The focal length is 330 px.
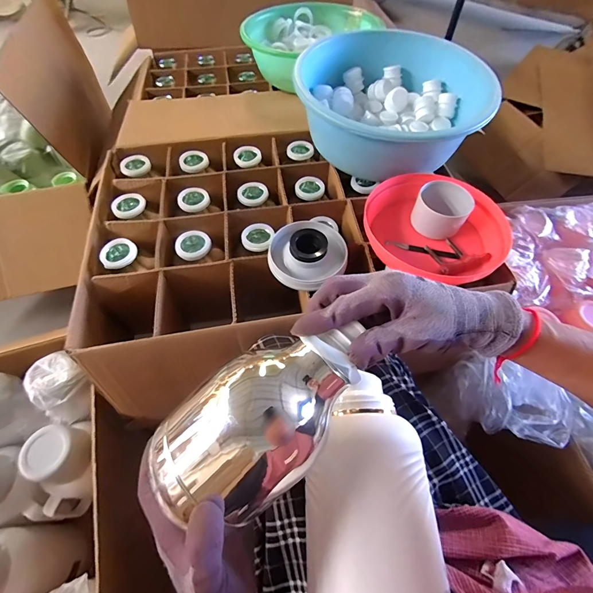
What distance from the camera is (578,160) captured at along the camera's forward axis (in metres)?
1.069

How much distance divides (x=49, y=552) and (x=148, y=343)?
0.462m

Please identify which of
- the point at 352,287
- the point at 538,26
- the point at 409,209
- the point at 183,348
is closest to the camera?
the point at 352,287

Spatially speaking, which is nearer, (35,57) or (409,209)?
(409,209)

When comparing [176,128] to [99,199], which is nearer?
[99,199]

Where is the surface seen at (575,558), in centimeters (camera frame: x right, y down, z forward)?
(31.3, 29.4, 36.5)

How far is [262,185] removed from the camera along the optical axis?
64.2 centimetres

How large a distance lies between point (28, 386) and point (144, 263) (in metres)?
0.291

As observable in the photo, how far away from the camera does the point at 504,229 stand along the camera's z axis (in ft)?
1.736

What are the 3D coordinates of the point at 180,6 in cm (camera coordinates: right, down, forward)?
(-36.8, -92.4, 103.6)

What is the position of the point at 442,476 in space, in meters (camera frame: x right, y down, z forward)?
(0.174, 0.215, 0.388)

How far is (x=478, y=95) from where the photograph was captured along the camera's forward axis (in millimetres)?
632

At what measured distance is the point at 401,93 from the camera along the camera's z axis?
665 mm

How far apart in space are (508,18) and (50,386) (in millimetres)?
2955

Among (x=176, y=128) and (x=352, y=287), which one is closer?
(x=352, y=287)

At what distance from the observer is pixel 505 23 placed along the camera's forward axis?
204.7 centimetres

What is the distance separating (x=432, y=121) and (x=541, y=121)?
89.4cm

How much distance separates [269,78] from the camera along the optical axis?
0.860 metres

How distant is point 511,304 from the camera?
0.810 feet

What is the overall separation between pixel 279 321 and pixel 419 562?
307mm

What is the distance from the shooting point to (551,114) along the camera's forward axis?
1.189 m

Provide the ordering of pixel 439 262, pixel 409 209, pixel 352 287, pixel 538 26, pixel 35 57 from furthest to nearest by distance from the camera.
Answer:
pixel 538 26, pixel 35 57, pixel 409 209, pixel 439 262, pixel 352 287

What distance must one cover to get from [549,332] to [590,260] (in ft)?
2.305
